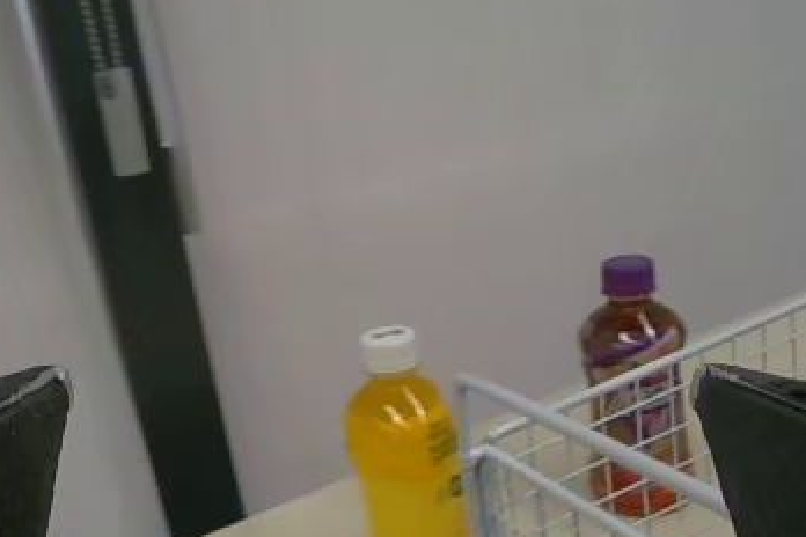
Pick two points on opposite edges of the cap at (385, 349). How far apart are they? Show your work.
Physical size ≈ 2.8 cm
Edge pixels: (361, 353), (416, 346)
Size in pixels = √((416 - 361)² + (353 - 346)²) = 55 px
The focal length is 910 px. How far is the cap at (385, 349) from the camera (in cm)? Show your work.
Depth = focal length · physical size / size in pixels = 910 · 2.8 / 55 = 46.3 cm
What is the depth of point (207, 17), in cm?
64.8
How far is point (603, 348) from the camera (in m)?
0.52
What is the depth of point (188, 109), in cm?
66.3
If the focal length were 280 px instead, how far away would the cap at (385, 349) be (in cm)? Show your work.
Depth = focal length · physical size / size in pixels = 280 · 2.8 / 55 = 14.3 cm
